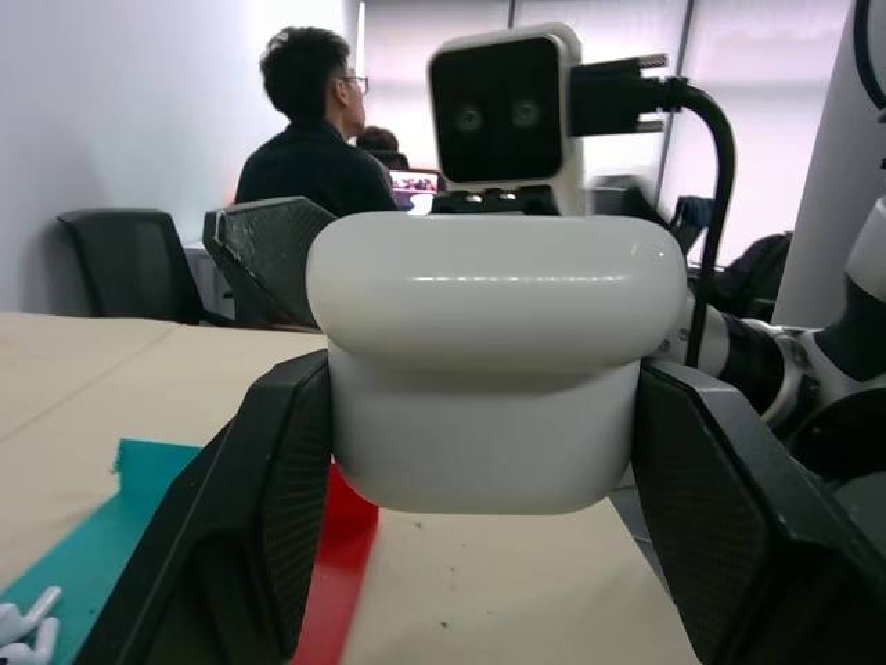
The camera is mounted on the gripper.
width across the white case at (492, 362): 1.9in
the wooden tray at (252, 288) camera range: not in frame
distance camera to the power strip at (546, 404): can't see any power strip
